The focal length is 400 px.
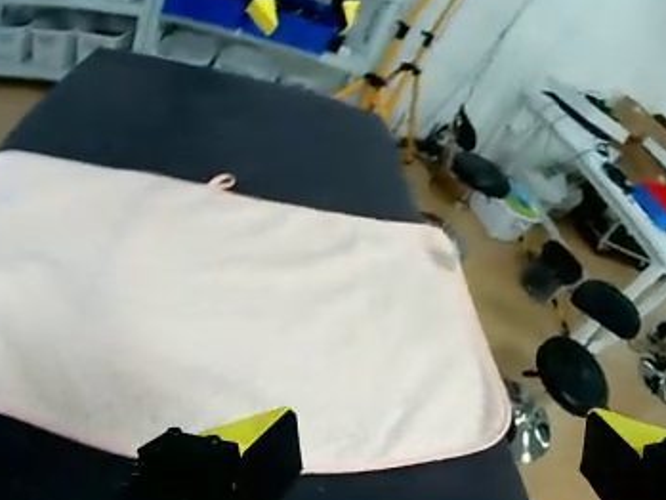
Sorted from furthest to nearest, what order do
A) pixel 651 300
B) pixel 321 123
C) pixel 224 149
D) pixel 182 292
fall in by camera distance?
pixel 651 300 > pixel 321 123 > pixel 224 149 > pixel 182 292

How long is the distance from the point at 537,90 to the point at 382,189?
6.662ft

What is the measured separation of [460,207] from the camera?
82.91 inches

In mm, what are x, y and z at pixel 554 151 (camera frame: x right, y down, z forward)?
(1435, -693, 2338)

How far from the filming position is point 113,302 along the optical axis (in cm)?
35.3

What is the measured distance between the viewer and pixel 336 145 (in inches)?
27.80

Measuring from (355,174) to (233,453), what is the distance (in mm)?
608

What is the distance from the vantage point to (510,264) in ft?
6.24

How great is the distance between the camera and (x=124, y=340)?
33.0 centimetres

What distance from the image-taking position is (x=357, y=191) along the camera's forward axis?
24.55 inches

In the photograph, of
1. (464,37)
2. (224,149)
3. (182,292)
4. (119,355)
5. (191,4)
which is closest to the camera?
(119,355)

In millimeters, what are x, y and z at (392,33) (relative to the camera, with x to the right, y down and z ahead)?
(230, -1090, 1806)

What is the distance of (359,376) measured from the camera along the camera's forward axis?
0.38 m

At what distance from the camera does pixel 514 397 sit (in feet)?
3.99

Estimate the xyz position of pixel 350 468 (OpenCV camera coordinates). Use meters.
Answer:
(0.005, 0.185, 0.309)

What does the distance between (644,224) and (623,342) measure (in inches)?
34.60

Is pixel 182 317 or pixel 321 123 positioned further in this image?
pixel 321 123

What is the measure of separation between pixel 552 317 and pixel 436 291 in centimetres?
151.7

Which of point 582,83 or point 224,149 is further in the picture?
point 582,83

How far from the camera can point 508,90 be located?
2.13 metres

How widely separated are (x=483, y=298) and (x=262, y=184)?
1.34m

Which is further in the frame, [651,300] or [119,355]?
[651,300]

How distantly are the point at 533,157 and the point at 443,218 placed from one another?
3.180 ft
